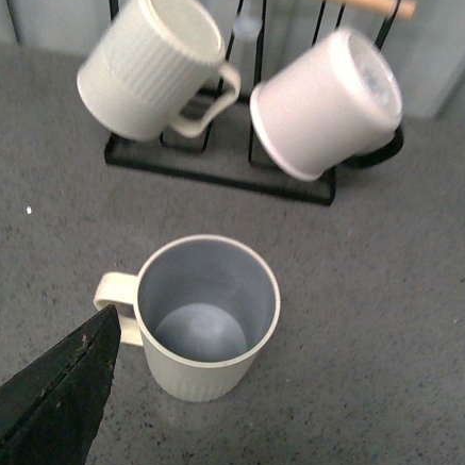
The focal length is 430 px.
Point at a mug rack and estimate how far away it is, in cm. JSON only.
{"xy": [196, 160], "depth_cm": 42.4}
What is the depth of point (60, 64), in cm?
48.1
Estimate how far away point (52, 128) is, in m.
0.422
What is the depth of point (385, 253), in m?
0.399
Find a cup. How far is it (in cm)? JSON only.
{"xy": [161, 48], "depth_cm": 28.3}
